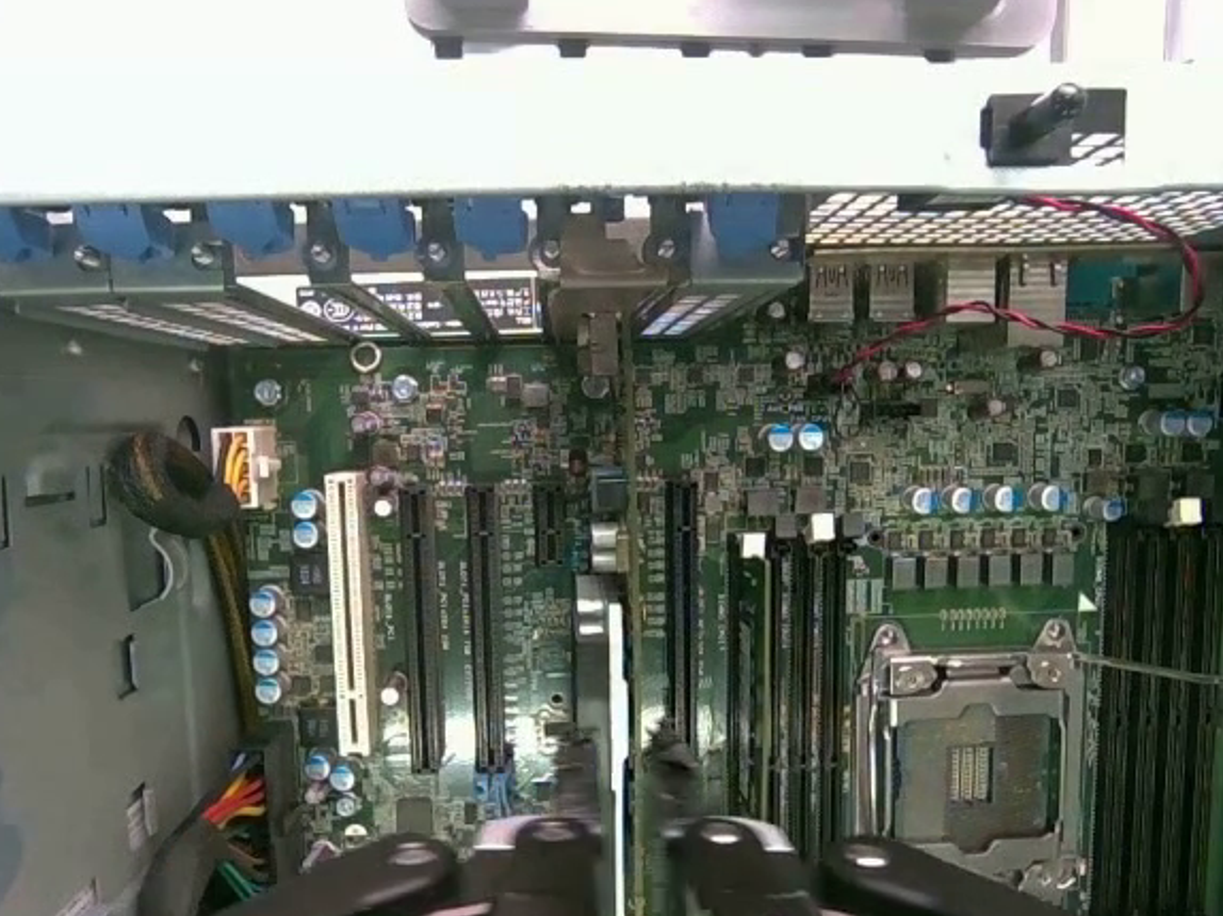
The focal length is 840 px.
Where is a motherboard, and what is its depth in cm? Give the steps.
Pixel: (808, 591)
Opposite edges: (258, 696), (1222, 577)
Size in pixels = sqrt((1222 - 258)**2 + (696 - 577)**2) = 971 px
Real size ~ 31.0 cm
Depth = focal length * real size / size in pixels = 840 * 31.0 / 971 = 26.8 cm
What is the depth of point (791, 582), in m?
0.264
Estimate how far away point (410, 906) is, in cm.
9.4
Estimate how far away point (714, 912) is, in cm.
8.7
